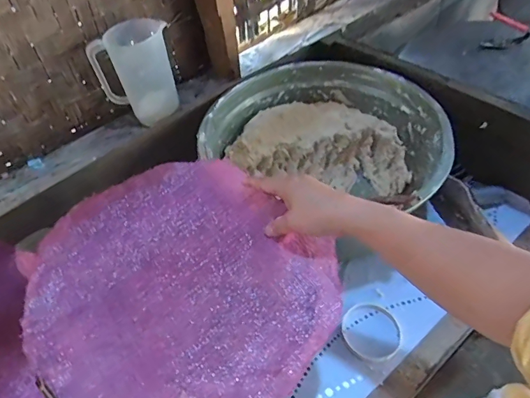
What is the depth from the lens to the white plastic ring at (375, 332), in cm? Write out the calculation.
Opposite edges: (341, 332), (402, 332)
True size across the line of sight ≈ 9.4 cm
Size in pixels = 402 - 341 = 61 px
Focal length ≈ 390 px
Depth = focal length * true size / size in pixels = 390 * 9.4 / 61 = 60.1 cm
